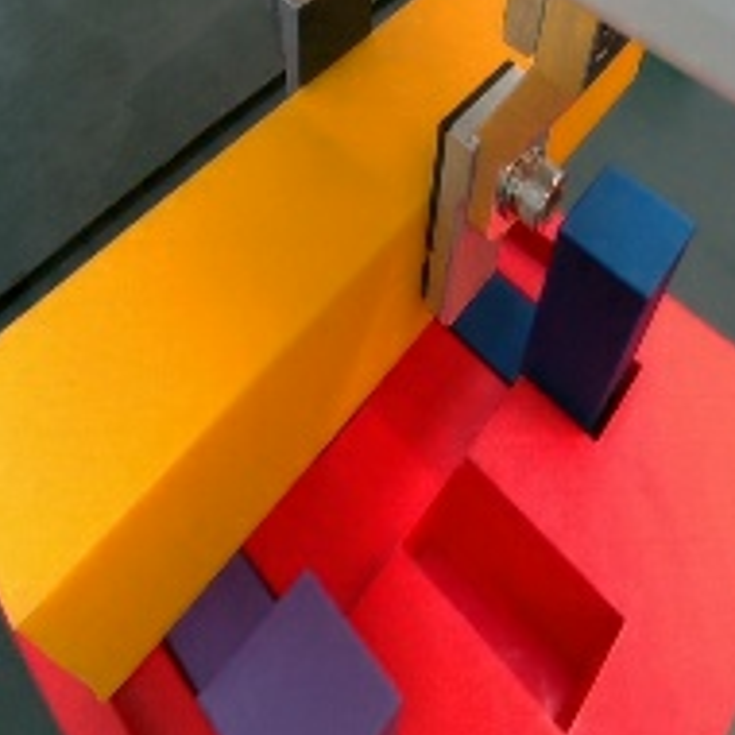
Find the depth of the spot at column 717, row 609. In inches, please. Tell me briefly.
In camera coordinates, the spot at column 717, row 609 has a depth of 7.5 inches.
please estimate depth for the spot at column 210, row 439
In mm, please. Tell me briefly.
The spot at column 210, row 439 sits 94 millimeters from the camera.
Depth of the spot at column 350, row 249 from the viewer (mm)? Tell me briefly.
The spot at column 350, row 249 sits 109 millimeters from the camera.
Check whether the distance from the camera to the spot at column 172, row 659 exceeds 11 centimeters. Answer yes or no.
yes
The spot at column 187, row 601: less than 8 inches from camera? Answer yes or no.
yes
